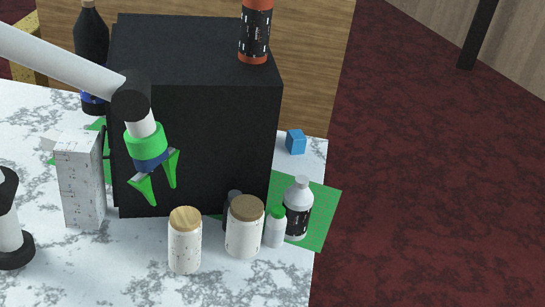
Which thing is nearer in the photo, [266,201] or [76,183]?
[76,183]

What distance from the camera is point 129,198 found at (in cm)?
108.8

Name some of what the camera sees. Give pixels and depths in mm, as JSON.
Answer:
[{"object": "box", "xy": [81, 178], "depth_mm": 1000}, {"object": "block", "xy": [295, 142], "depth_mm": 1348}, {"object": "bottle", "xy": [297, 208], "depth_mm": 1066}, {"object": "jar", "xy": [184, 240], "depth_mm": 953}]

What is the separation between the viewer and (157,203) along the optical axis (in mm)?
1110

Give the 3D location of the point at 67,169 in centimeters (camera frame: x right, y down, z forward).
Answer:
(-39.0, 3.1, 98.7)

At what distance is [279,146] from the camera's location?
139.9 cm

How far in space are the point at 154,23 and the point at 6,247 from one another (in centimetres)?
54.9

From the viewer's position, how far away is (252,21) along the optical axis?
0.99 m

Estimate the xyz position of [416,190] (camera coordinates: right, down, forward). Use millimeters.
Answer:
(687, 179, 2472)

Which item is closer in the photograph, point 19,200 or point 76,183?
point 76,183

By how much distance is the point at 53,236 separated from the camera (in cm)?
105.7

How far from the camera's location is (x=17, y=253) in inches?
38.18

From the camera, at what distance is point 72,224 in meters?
1.07

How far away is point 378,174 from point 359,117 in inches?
19.89

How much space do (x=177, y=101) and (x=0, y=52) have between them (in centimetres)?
31.3

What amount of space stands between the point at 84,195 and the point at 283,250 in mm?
421

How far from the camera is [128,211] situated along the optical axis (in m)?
1.11

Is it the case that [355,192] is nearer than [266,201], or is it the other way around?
[266,201]
